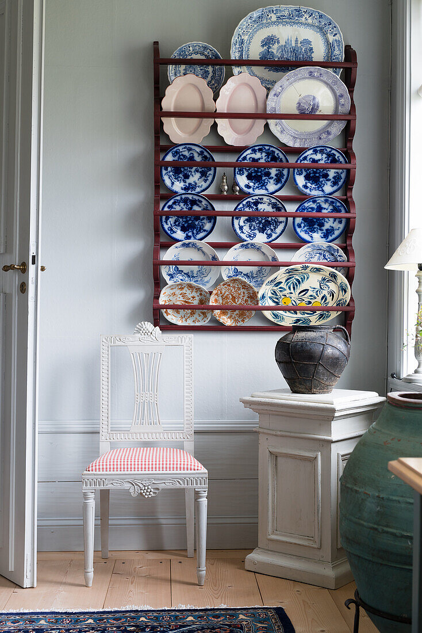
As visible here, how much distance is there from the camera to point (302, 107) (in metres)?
2.76

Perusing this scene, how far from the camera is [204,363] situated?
2789 mm

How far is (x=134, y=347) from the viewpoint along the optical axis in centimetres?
259

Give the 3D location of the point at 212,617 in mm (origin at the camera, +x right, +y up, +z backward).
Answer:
(5, -1056, -2018)

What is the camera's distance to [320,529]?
90.0 inches

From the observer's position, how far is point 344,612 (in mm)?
2088

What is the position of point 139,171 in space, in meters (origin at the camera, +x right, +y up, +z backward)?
(-0.35, 0.70, -2.78)

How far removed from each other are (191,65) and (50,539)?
234cm

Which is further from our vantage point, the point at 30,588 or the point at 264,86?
the point at 264,86

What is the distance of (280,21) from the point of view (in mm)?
2768

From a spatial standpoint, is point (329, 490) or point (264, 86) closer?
point (329, 490)

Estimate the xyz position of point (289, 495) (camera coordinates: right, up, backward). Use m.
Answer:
(0.32, -0.74, -2.37)

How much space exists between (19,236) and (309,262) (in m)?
1.34

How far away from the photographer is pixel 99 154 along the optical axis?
2.76 meters

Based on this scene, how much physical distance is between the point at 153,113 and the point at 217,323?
1057 mm

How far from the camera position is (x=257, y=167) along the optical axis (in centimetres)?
275

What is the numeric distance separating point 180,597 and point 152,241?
5.13 feet

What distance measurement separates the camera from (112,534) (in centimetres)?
270

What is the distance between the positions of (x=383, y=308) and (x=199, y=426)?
108 cm

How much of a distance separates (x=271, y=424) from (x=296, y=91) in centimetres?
158

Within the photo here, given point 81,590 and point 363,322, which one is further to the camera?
point 363,322
